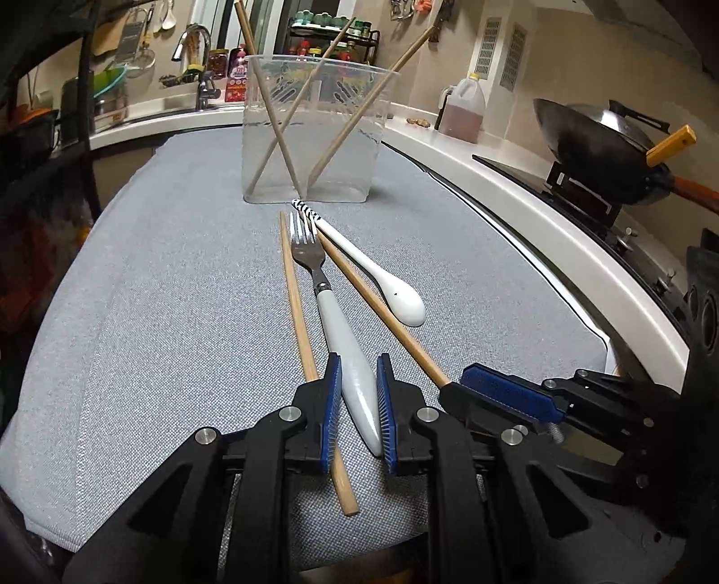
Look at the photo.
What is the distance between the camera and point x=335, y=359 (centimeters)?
Approx. 11.7 centimeters.
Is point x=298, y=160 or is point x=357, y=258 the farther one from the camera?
Point x=298, y=160.
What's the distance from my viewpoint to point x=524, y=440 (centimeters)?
Approx. 6.1 centimeters.
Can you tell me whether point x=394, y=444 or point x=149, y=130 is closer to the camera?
Point x=394, y=444.
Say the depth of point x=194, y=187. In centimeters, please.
Approx. 27.6 centimeters.
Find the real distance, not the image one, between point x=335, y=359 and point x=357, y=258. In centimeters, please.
Approx. 10.5 centimeters.
